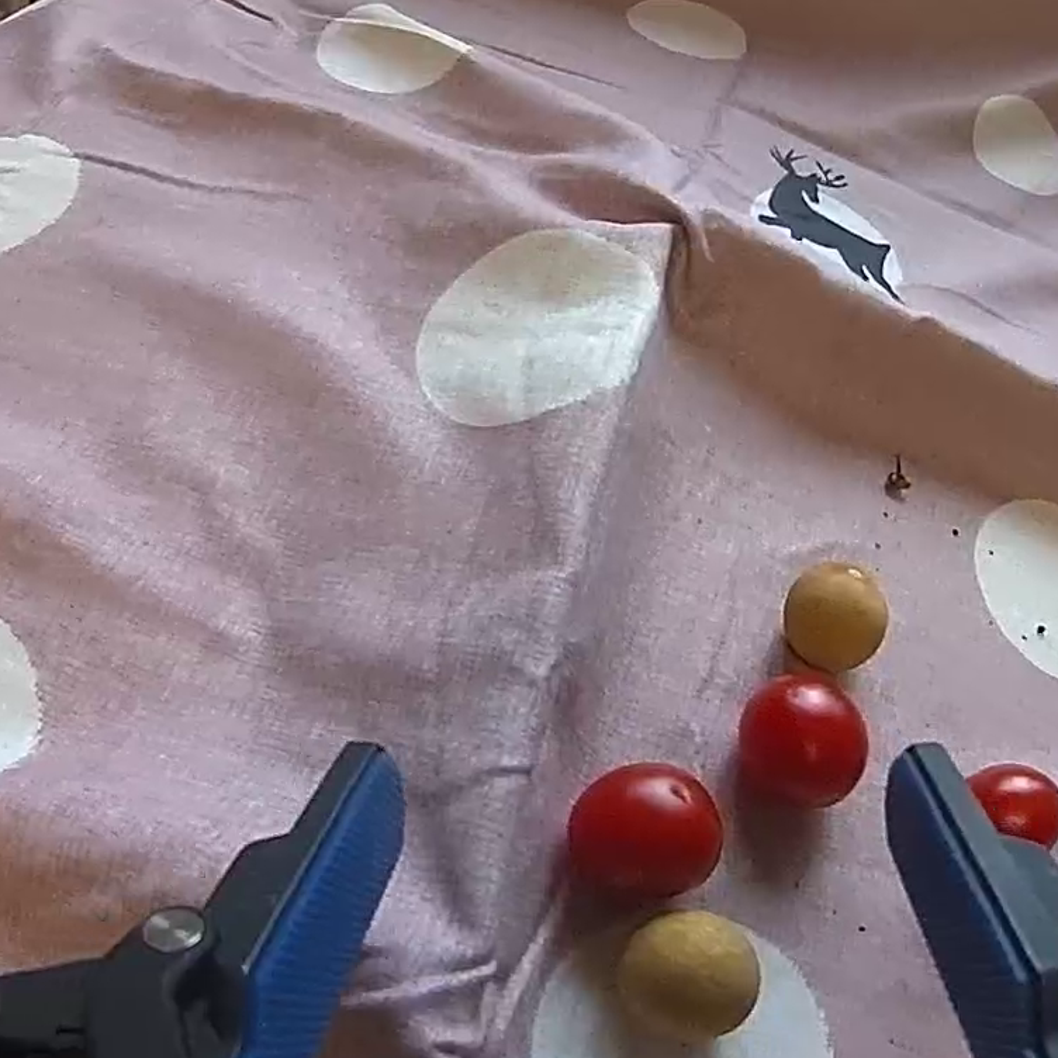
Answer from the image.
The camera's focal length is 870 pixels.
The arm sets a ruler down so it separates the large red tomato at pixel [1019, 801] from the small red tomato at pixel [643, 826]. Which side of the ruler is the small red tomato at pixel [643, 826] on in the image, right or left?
left
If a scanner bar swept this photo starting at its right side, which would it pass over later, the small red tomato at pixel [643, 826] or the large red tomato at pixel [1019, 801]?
the small red tomato
